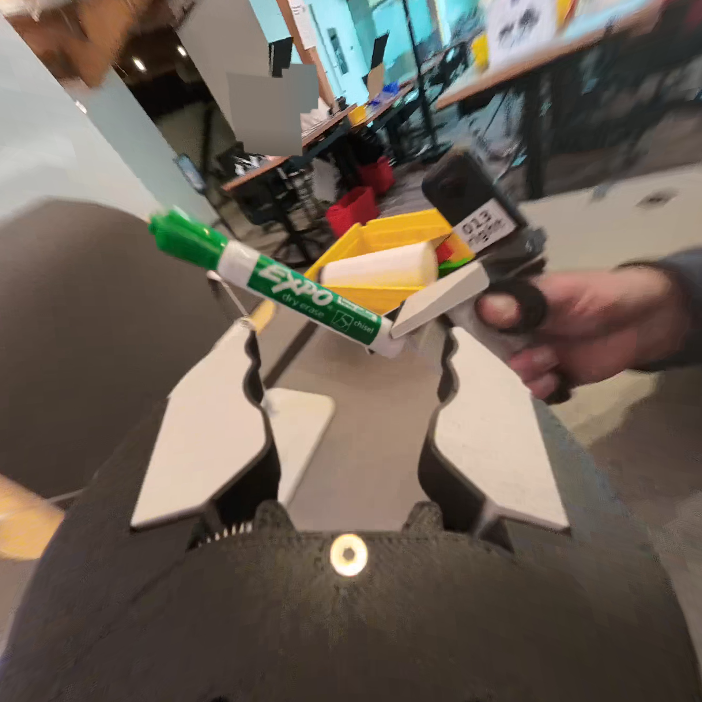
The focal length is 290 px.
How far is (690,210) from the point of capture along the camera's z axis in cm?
39.7

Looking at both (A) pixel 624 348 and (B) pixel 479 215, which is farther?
(B) pixel 479 215

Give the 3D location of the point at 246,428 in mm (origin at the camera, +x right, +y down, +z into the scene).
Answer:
(-27, 20, 77)

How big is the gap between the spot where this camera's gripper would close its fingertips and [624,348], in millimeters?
187

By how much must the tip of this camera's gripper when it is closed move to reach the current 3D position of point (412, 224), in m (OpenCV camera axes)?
(0.115, -0.226, 0.407)

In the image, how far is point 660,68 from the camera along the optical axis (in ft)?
4.935

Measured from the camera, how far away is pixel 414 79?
3291mm

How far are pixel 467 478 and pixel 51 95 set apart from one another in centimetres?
536.6

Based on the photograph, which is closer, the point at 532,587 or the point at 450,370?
the point at 532,587

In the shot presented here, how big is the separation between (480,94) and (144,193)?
434.6 centimetres

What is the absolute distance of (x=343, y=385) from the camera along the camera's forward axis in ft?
1.516

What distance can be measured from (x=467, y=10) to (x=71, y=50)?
631.2 centimetres

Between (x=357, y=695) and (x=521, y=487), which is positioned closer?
(x=357, y=695)

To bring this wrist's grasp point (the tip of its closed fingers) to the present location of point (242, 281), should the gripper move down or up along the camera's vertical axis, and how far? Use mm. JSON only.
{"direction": "up", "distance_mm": 19}

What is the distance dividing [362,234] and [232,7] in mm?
7316

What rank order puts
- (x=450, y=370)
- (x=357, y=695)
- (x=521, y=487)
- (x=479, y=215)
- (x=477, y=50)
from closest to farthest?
1. (x=357, y=695)
2. (x=521, y=487)
3. (x=450, y=370)
4. (x=479, y=215)
5. (x=477, y=50)

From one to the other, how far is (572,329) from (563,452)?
0.494 ft

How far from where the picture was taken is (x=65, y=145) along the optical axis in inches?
131.08

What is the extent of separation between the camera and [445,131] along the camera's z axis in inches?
158.13

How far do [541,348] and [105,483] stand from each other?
223 mm

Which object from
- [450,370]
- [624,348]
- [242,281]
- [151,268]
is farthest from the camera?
[151,268]

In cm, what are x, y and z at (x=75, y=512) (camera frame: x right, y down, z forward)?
(-5.5, 3.2, 5.9)

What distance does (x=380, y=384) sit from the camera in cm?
42.9

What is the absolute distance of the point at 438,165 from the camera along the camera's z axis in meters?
0.225

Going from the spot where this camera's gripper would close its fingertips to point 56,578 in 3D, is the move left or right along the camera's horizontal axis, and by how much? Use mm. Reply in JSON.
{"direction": "left", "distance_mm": 50}

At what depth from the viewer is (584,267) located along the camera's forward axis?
41.1cm

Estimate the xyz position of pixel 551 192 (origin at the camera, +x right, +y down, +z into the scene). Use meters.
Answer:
(1.270, -1.006, 1.865)
